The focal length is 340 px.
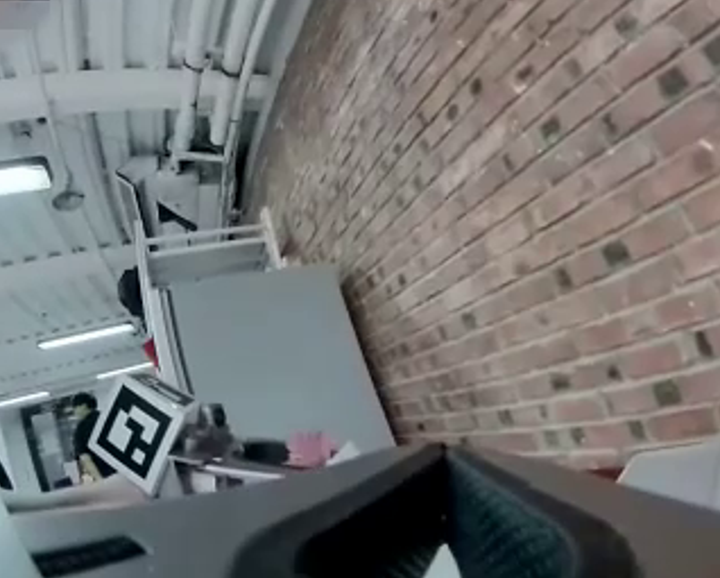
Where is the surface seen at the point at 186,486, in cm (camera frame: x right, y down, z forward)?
(-13.6, 14.6, 23.8)

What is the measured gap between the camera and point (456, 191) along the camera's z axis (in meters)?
0.687

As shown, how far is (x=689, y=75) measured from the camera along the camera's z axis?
0.263 meters

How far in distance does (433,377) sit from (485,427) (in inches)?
7.67

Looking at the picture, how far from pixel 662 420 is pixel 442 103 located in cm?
75.2

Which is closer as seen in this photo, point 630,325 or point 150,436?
point 150,436

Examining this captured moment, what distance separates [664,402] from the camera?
0.374 meters

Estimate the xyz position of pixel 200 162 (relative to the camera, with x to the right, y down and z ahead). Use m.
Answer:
(-1.054, -0.792, 2.127)

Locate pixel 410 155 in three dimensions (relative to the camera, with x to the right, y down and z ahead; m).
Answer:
(0.116, -0.330, 0.799)

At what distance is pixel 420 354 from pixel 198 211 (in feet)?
6.981

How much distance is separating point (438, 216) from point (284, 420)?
2.172 ft

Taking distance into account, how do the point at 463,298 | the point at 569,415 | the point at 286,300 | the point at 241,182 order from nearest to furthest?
the point at 569,415, the point at 463,298, the point at 286,300, the point at 241,182

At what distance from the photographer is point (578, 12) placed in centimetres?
37.2

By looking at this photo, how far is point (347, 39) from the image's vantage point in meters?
0.977

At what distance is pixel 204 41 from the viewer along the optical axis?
3.993ft

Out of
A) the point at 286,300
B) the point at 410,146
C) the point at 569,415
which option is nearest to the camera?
the point at 569,415

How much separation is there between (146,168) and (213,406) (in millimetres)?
2342

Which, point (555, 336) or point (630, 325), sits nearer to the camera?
point (630, 325)

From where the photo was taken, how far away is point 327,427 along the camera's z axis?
37.20 inches

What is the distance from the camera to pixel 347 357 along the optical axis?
104.6 cm

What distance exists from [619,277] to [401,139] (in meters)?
0.614

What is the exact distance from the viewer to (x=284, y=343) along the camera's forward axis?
3.225ft
